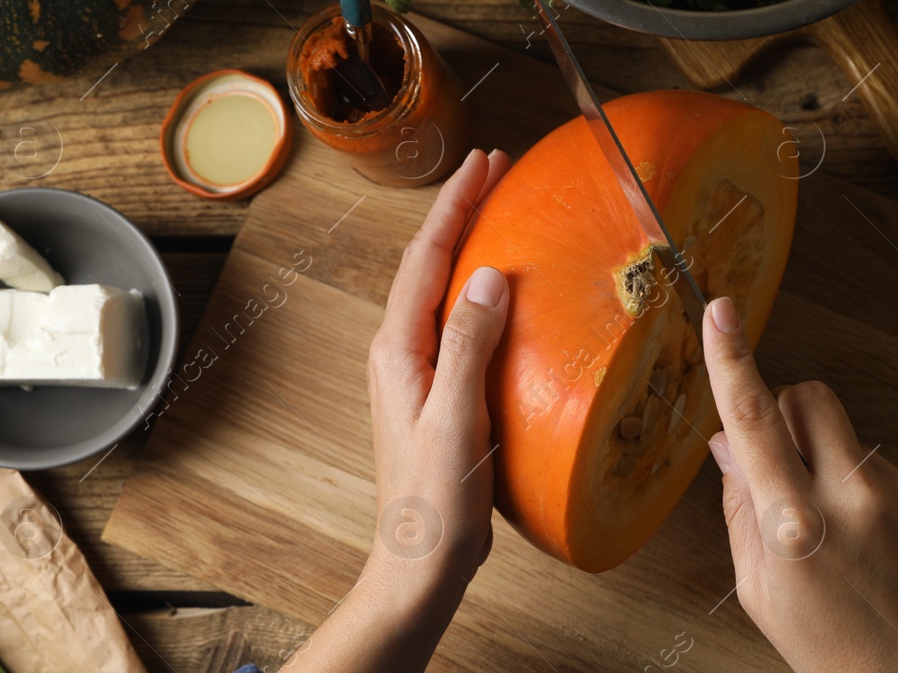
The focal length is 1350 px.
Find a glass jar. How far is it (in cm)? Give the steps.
Location: (401, 122)
Opposite edges: (299, 30), (458, 165)
Span in pixels = sqrt((458 - 299)**2 + (165 - 30)**2) = 209 px
Physical span ~ 9.2 cm
Distance = focal length * physical span / span in pixels = 1350 * 9.2 / 209 = 59.4 cm
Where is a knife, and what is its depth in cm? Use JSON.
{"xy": [622, 164], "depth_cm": 50.2}
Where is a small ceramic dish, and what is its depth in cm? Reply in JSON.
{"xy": [12, 408], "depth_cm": 63.7}
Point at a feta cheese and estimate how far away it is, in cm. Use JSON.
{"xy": [51, 337], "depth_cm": 60.2}
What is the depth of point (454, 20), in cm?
65.4
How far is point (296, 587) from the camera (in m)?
0.62
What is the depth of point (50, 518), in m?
0.63
